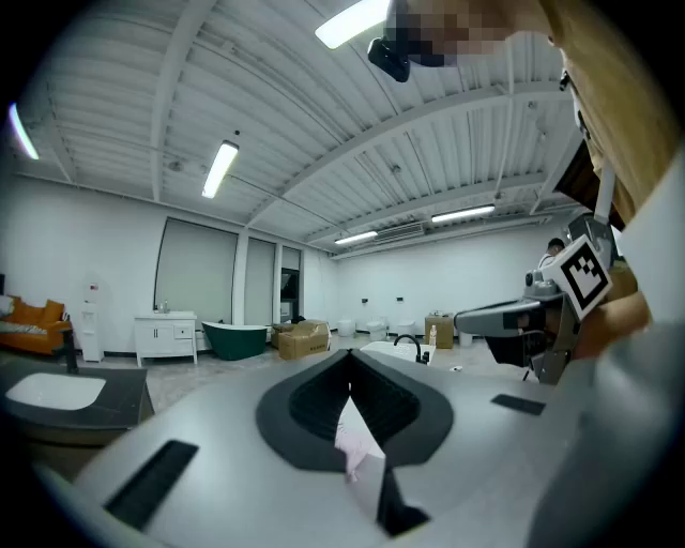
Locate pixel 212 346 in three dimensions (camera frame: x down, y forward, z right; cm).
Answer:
(130.0, 219.0, -231.5)

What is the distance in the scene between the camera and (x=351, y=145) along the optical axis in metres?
1.548

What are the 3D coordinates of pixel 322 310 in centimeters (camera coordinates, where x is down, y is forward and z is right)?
(125.5, 502.6, -74.0)

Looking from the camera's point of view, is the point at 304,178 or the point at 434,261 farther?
the point at 434,261

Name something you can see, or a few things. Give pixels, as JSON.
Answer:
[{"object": "pink cloth", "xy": [353, 437]}]

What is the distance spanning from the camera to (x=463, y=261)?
3.491 metres

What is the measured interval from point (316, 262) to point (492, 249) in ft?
16.053

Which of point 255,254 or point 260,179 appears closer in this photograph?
point 260,179

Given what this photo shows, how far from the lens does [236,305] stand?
3.021 m

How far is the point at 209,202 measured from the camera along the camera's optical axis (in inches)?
95.26

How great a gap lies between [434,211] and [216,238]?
471.5 cm

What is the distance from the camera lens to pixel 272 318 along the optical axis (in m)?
3.798

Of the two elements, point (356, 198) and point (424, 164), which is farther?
point (356, 198)

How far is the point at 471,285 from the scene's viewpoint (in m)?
3.327

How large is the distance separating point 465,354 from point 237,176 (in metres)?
4.792

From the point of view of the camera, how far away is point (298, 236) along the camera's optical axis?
436.8 cm

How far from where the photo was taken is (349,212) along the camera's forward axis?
3362 millimetres

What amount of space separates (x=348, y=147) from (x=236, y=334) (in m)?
3.249
